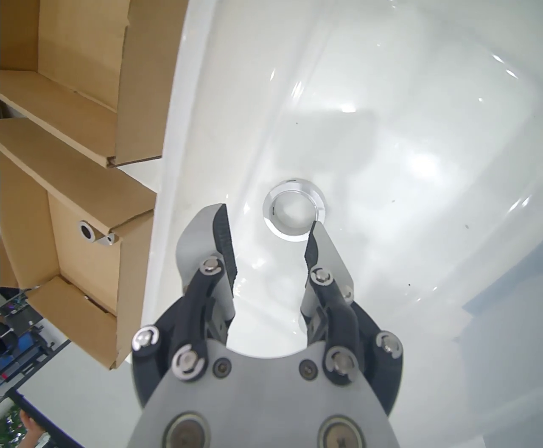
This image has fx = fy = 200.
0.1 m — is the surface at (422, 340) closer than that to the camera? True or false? False
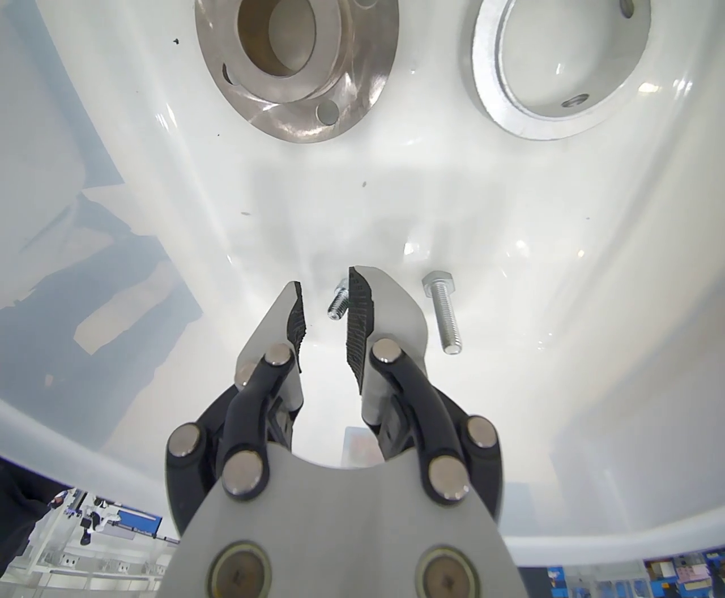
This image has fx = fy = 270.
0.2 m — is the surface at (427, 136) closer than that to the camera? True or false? True
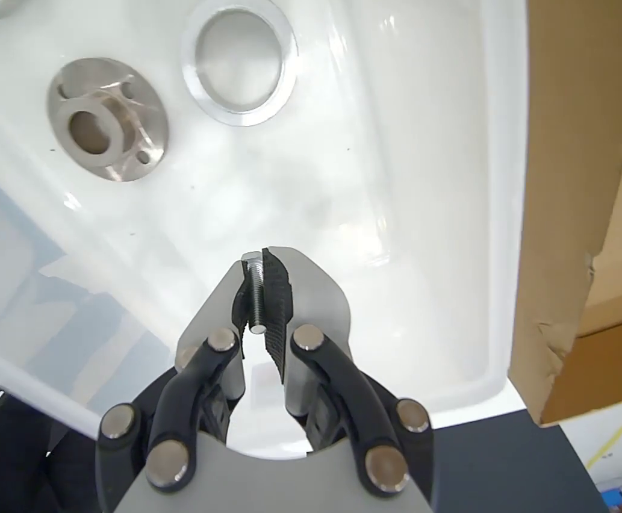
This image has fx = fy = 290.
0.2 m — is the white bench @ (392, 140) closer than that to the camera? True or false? True
